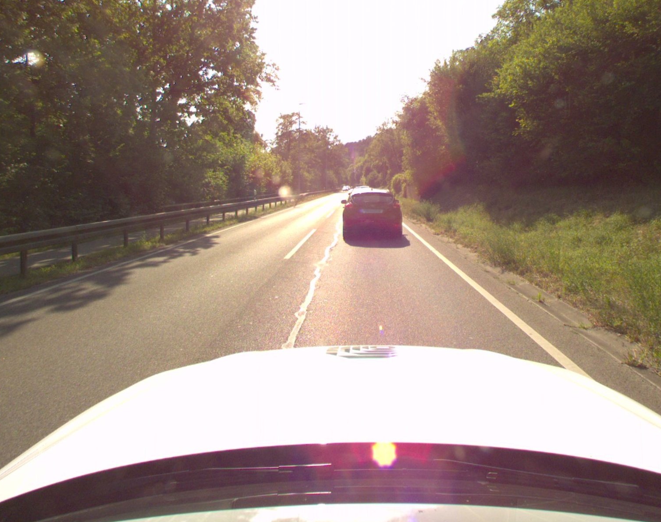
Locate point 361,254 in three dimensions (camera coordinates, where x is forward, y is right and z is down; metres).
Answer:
(9.55, 0.71, -0.17)

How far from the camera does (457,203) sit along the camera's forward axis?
20572 mm

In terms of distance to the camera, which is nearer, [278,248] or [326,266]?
[326,266]

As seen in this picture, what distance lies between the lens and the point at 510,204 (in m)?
14.5

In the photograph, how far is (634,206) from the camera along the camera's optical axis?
8759 mm

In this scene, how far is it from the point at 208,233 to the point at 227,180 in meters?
14.8

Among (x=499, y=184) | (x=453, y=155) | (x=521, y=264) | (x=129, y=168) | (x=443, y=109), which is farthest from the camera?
(x=453, y=155)

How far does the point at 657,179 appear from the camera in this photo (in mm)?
10199

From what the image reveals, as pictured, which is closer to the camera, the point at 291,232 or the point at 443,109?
the point at 291,232

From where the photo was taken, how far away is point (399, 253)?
383 inches

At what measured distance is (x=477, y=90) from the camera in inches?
676

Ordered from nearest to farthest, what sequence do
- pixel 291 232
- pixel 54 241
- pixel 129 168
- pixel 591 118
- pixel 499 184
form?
pixel 54 241 → pixel 591 118 → pixel 291 232 → pixel 129 168 → pixel 499 184

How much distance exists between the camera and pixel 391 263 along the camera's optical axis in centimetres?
844

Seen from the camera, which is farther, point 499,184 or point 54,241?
point 499,184

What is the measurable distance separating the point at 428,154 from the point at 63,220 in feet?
70.2

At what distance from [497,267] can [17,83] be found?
11909 mm

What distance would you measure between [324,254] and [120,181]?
10996 millimetres

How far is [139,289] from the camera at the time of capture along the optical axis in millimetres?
6824

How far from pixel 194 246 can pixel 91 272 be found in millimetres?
3341

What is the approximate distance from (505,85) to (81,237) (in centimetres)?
1304

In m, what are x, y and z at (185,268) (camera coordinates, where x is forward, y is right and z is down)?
(8.36, -2.72, 0.11)

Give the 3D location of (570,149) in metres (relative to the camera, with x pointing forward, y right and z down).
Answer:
(12.22, 7.35, -3.33)

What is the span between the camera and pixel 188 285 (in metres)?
6.99
